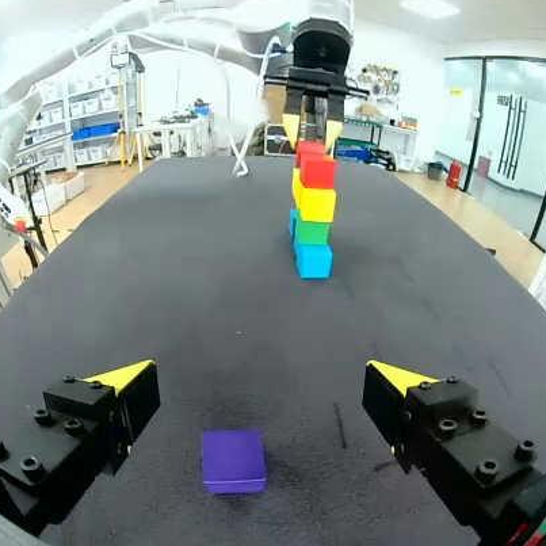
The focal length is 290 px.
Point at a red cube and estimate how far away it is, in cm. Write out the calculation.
Location: (319, 167)
Edge pixels: (301, 172), (335, 172)
Size in pixels = 335 - 301 = 34 px
Real size ≈ 3.3 cm
Depth = focal length * real size / size in pixels = 290 * 3.3 / 34 = 28.1 cm
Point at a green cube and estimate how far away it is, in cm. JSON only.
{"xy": [309, 233], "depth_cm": 28.9}
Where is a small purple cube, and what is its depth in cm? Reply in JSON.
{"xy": [233, 464], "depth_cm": 11.1}
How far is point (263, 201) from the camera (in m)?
0.485
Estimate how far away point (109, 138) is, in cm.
373.6
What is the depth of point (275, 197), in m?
0.502
